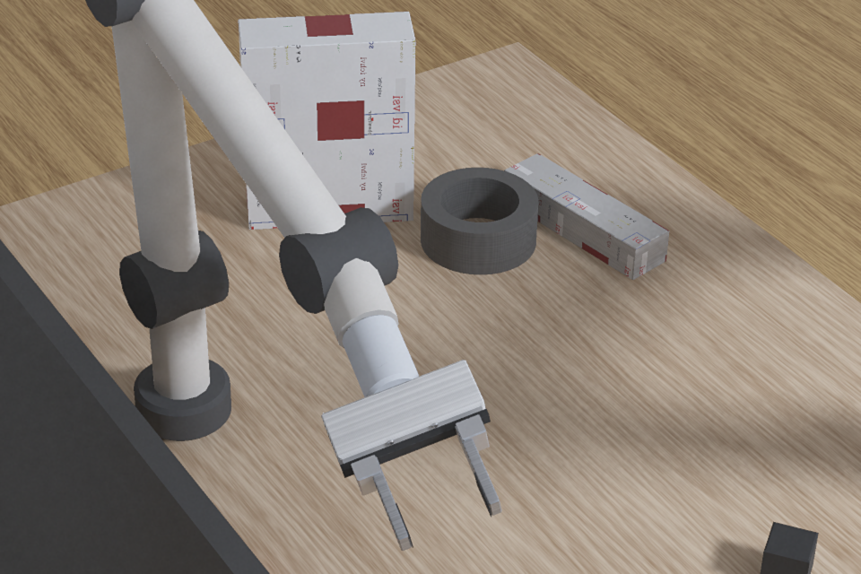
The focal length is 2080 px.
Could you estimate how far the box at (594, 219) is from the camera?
1.99 metres
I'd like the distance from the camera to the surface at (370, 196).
2.02 metres
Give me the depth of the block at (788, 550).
1.63 metres
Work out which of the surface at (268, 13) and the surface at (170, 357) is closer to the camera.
The surface at (170, 357)
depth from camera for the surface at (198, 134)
3.63 metres
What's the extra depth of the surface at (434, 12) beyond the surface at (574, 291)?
2.03 metres
